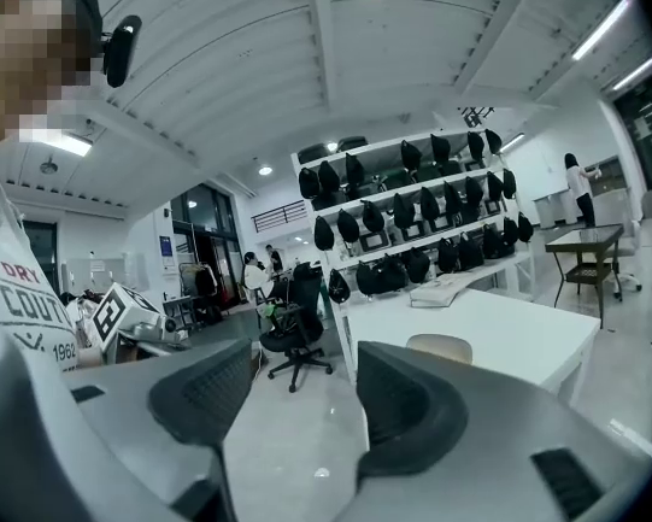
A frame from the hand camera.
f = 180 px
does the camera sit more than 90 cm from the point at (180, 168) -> Yep.
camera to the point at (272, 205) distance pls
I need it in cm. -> 542.6 cm.
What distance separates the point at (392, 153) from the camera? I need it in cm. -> 145.0 cm.
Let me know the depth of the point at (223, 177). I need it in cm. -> 489.9 cm.
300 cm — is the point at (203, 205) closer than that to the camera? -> Nope.
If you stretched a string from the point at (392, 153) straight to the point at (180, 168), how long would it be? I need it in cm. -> 245.4 cm.
